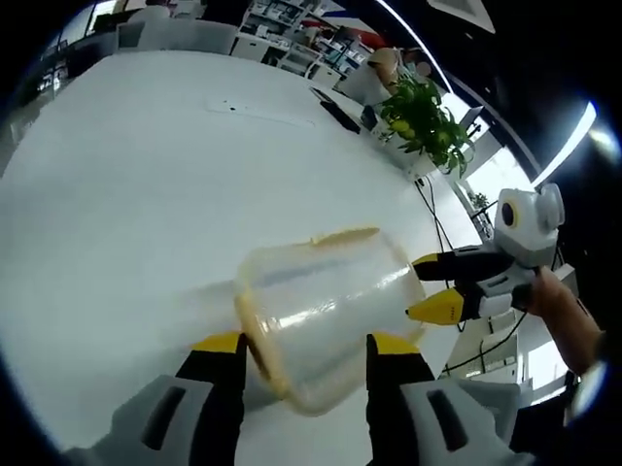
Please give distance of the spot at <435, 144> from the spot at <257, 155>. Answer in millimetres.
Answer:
566mm
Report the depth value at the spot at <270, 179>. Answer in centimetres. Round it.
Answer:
26cm
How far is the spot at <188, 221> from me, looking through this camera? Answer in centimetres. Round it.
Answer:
17cm
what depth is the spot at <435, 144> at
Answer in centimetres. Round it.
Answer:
51cm
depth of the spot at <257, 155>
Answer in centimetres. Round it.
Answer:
27cm
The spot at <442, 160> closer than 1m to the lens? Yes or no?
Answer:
Yes
